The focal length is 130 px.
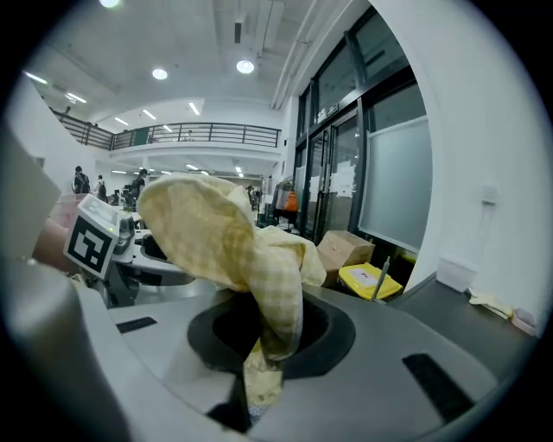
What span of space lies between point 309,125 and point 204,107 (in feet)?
12.536

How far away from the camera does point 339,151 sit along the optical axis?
71.62 inches

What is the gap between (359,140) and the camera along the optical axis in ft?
4.291

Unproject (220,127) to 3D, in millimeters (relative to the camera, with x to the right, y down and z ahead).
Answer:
(-1857, -3078, 3654)

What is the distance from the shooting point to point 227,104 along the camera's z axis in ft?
11.738

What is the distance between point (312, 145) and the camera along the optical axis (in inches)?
103.02

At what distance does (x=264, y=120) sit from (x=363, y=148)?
4099mm

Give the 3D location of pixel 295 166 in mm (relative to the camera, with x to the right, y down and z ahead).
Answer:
(533, -1527, 3580)

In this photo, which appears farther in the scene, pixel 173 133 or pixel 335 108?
pixel 173 133

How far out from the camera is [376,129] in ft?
3.907

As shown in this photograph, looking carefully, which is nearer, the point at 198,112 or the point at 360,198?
the point at 360,198

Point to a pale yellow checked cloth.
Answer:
(226, 238)

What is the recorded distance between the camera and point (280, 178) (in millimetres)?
4049

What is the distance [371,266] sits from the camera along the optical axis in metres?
0.926

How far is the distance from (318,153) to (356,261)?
2188 millimetres

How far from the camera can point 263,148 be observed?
4139mm

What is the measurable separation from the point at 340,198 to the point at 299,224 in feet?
4.707

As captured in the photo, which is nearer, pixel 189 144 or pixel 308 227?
pixel 308 227
